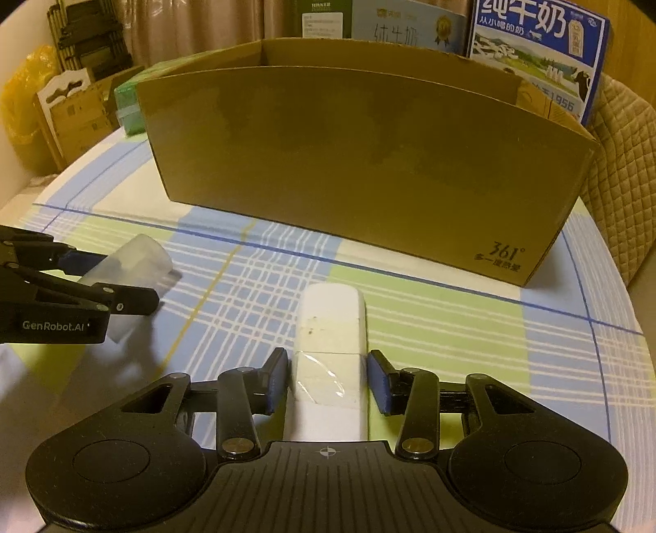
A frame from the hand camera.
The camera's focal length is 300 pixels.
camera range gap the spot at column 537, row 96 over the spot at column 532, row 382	3.6 cm
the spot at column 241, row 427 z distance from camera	6.4 cm
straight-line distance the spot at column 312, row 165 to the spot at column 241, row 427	16.9 cm
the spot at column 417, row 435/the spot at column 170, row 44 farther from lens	The spot at column 170, row 44
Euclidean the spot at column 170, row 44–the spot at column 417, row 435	185.9 cm
